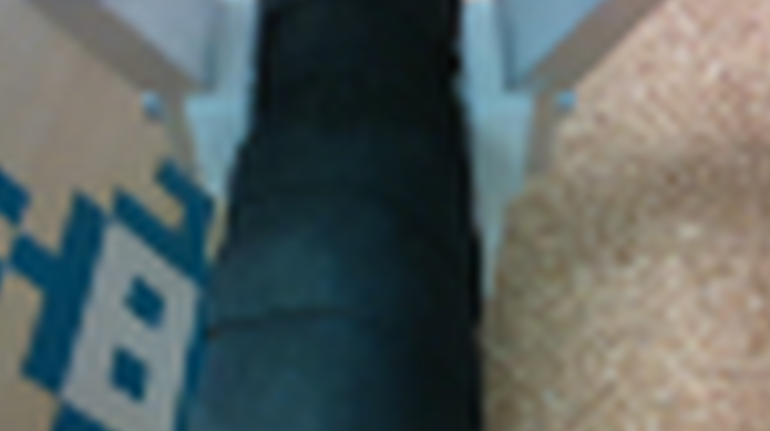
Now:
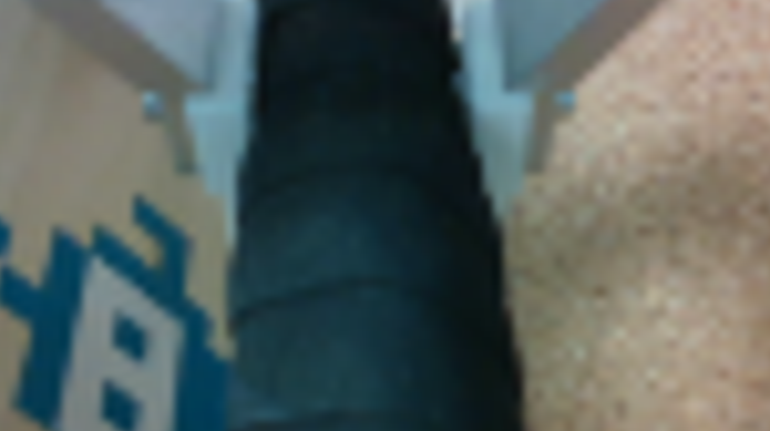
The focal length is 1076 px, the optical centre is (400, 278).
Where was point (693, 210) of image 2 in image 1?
out of view
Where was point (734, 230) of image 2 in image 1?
out of view
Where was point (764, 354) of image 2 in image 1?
out of view
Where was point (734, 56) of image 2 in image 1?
out of view
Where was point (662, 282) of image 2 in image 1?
out of view
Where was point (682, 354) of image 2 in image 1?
out of view
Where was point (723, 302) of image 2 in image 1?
out of view
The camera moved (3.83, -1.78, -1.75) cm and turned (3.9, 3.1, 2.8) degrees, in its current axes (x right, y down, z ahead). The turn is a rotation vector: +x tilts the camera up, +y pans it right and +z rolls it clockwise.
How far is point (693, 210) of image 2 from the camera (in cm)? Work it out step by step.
Same point in image 1: out of view, so can't triangulate
Depth by eye ≈ 28.5 cm
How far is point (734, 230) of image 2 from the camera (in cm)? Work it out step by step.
Same point in image 1: out of view, so can't triangulate
Depth by eye ≈ 27.4 cm
